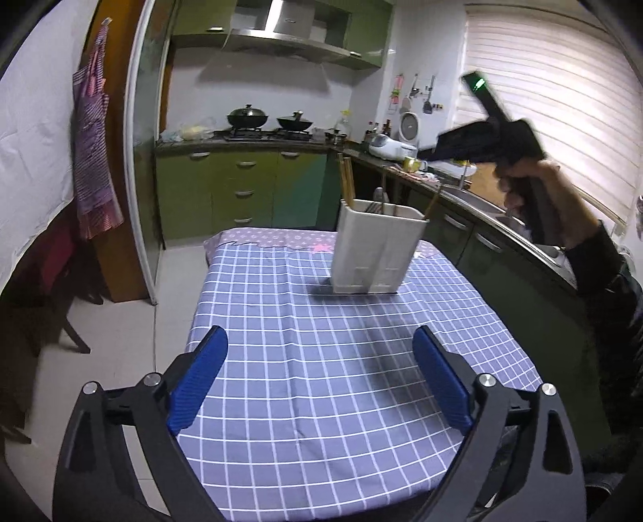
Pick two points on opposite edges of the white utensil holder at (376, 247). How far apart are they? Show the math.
Physical span: about 16.4 cm
Edge pixels: (371, 293), (385, 204)
Apparent span = sqrt((385 - 371)^2 + (293 - 204)^2) = 90 px
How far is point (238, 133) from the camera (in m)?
1.62
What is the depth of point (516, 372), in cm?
30.9
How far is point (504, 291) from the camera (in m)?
0.76
